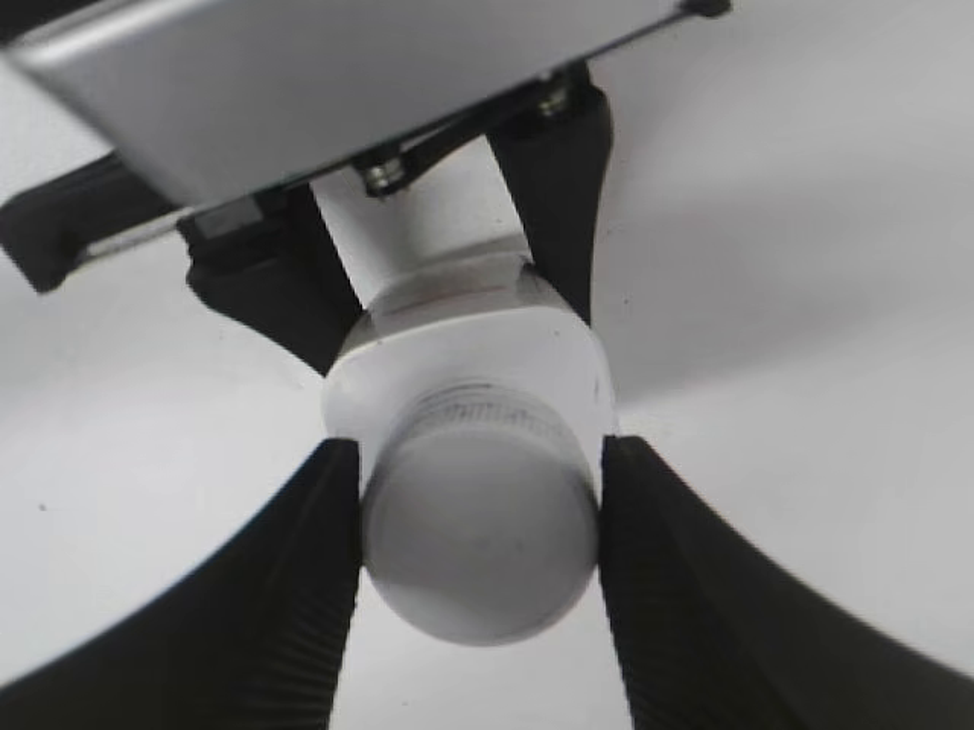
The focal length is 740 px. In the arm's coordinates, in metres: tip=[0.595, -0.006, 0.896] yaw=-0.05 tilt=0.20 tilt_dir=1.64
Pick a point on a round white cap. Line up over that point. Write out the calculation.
Round white cap: pixel (475, 533)
Going straight down, the gripper lands at: (483, 493)
Gap right in the picture ≈ -0.001 m
Gap up in the picture ≈ -0.003 m
Picture right, in the arm's axes = (cos(yaw), sin(yaw)) = (cos(-0.05), sin(-0.05)) = (0.999, -0.050)
Picture up, in the arm's axes = (-sin(yaw), cos(yaw)) = (0.050, 0.999)
Move = gap right · picture right + gap up · picture up = -0.001 · (0.999, -0.050) + (-0.003) · (0.050, 0.999) = (-0.001, -0.003) m
Goal = tip + move = (0.595, -0.006) + (-0.001, -0.003) = (0.594, -0.009) m
Distance to move = √((-0.001)² + (-0.003)²) = 0.003 m
Already lined up (within 0.02 m)? 0.003 < 0.02, so yes
